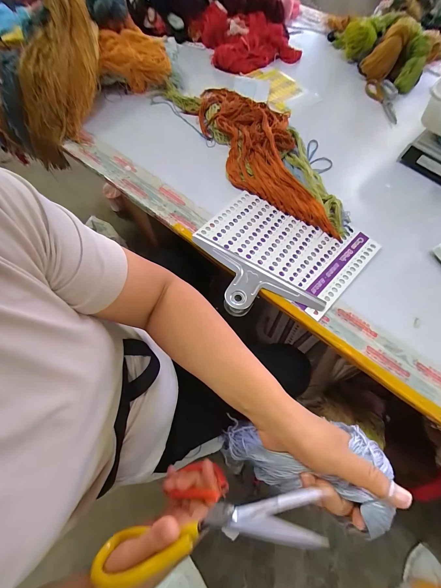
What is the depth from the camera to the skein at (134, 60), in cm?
71.9
